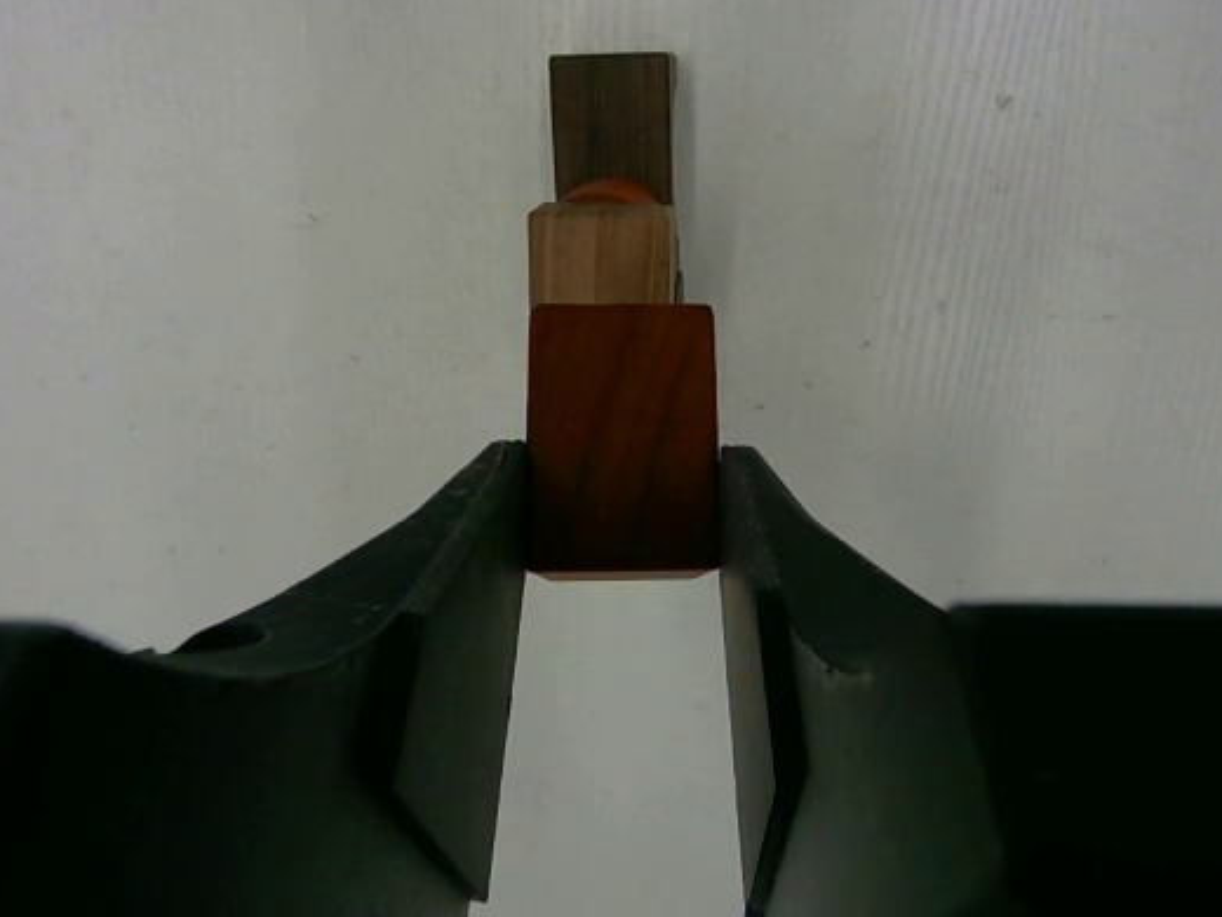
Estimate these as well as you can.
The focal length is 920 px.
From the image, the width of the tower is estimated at 30 mm.
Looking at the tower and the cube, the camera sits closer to the cube.
